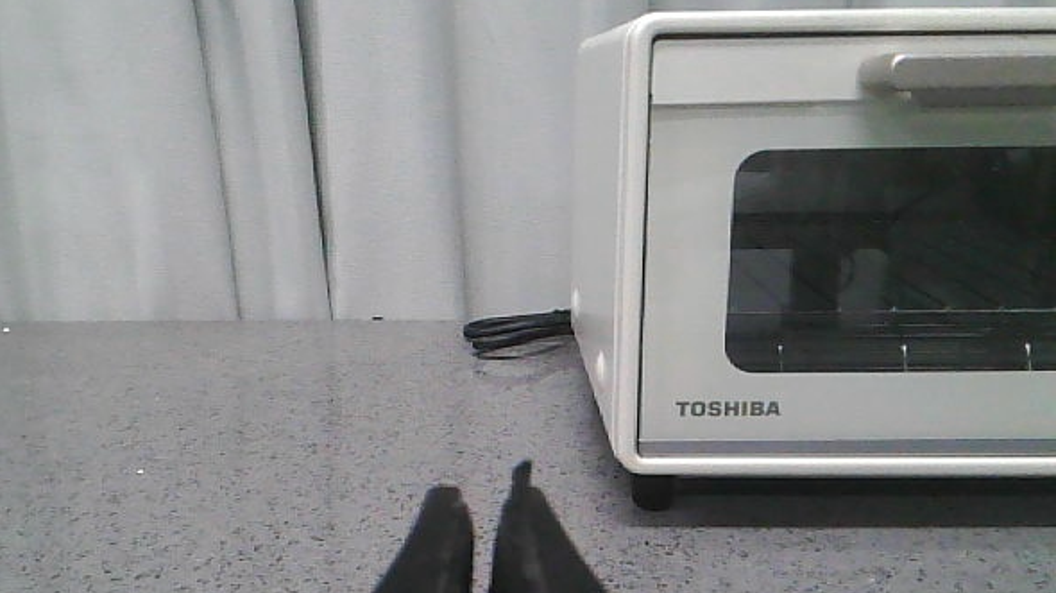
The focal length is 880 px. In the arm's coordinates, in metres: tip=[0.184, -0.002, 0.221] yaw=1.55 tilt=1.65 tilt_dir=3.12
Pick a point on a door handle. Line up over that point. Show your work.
Door handle: at (967, 70)
Spot straight below the gripper: below the picture
Offset right in the picture ≈ 0.161 m
Offset up in the picture ≈ 0.196 m
Picture right, in the arm's axes = (cos(yaw), sin(yaw)) = (cos(1.55), sin(1.55)) = (0.021, 1.000)
Picture up, in the arm's axes = (-sin(yaw), cos(yaw)) = (-1.000, 0.021)
Move = offset right * picture right + offset up * picture up = 0.161 * (0.021, 1.000) + 0.196 * (-1.000, 0.021) = (-0.193, 0.165) m
New position = tip + move = (0.184, -0.002) + (-0.193, 0.165) = (-0.009, 0.163) m
Length of the move = sqrt((-0.193)^2 + 0.165^2) = 0.254 m
Lined up before moving (within 0.02 m)? 0.254 >= 0.02, so no
